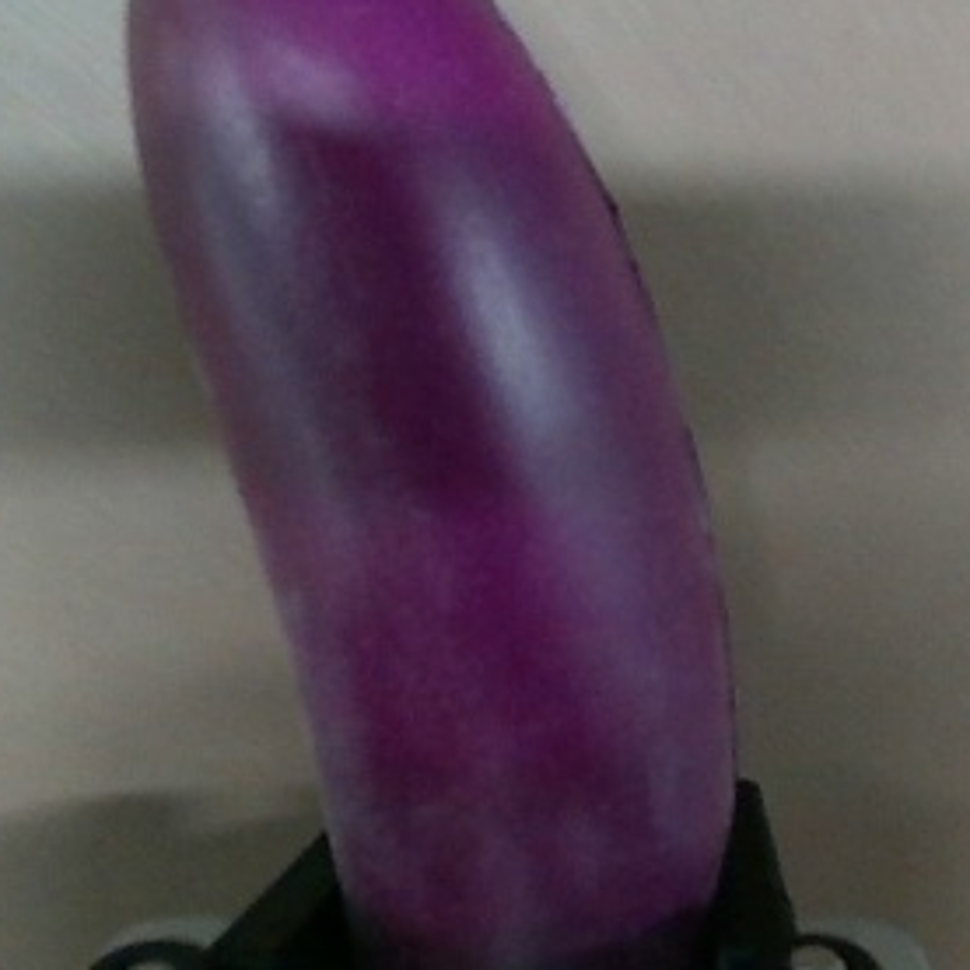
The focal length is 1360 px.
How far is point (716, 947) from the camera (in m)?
0.125
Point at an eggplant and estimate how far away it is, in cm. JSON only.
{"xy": [425, 337], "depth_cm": 9.5}
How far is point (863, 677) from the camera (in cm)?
16.5
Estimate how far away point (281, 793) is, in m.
0.155
